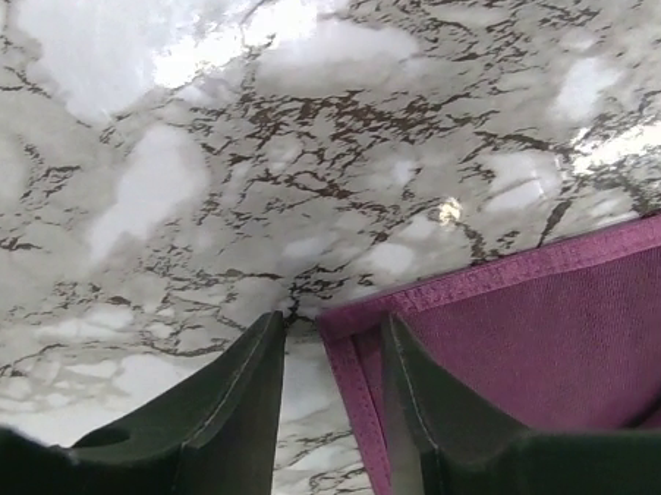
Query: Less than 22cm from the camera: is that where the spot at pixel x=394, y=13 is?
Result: yes
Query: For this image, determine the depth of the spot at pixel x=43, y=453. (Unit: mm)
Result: 37mm, roughly.
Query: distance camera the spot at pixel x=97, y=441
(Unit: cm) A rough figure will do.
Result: Roughly 7cm.
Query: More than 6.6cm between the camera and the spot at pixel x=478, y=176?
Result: yes
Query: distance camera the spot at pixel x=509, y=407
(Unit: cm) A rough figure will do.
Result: It's about 16cm away.
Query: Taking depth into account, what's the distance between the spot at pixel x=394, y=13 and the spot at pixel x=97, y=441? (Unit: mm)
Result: I get 97mm.
